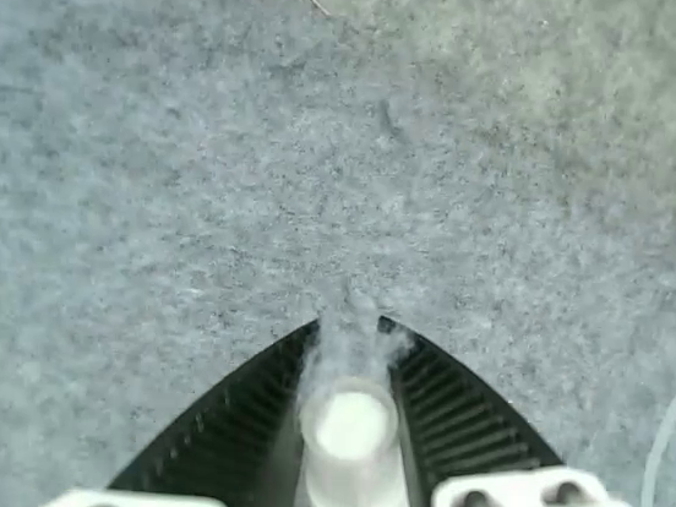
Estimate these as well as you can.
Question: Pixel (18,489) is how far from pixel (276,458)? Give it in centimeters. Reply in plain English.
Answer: About 11.6 centimeters apart.

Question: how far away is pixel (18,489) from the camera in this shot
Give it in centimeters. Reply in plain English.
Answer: Maybe 16.8 centimeters.

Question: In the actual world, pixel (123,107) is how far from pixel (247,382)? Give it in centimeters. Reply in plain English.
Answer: 8.4 centimeters

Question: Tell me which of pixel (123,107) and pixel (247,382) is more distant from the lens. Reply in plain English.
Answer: Pixel (123,107), by depth.

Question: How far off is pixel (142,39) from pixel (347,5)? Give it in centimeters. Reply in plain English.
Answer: The distance is about 5.4 centimeters.

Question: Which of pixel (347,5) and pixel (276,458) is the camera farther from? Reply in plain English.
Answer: pixel (347,5)

